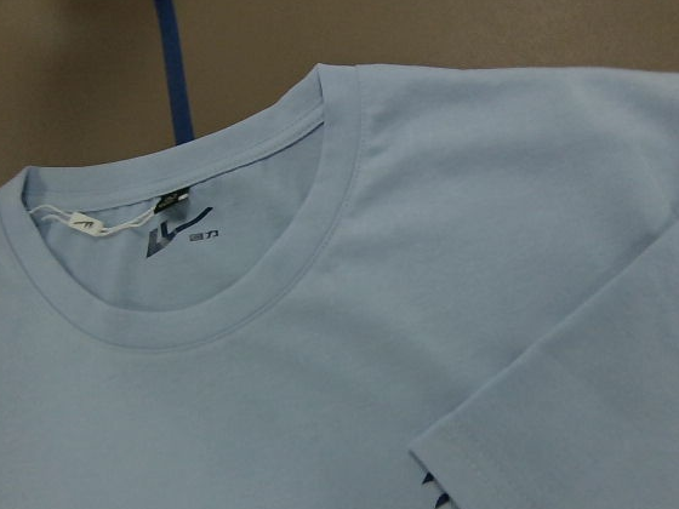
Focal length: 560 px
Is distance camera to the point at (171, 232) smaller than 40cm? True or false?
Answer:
True
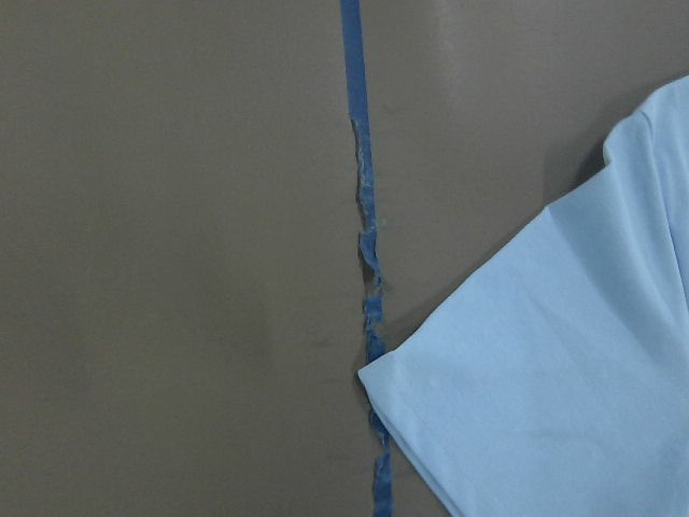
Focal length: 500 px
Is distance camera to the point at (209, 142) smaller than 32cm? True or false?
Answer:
True
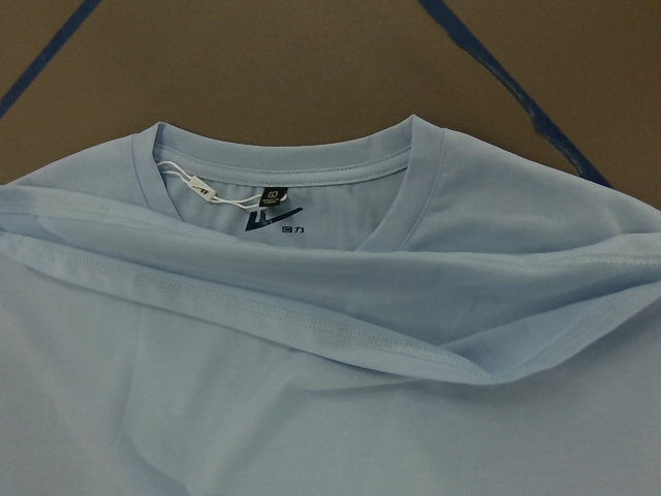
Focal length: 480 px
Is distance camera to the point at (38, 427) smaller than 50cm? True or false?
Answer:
True
